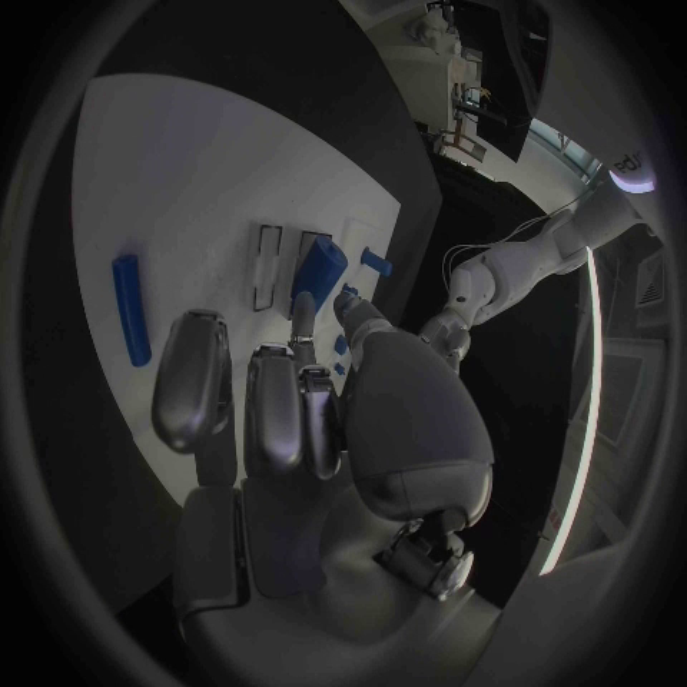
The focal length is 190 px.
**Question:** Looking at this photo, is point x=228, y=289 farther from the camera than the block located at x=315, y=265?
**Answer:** No

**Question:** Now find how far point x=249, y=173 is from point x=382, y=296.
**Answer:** About 35.9 cm

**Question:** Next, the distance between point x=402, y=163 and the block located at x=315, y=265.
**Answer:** About 24.1 cm

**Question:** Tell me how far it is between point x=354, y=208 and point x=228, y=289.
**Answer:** About 16.1 cm

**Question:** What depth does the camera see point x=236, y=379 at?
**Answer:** About 15.9 cm

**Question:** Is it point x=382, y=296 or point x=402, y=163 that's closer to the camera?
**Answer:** Point x=402, y=163

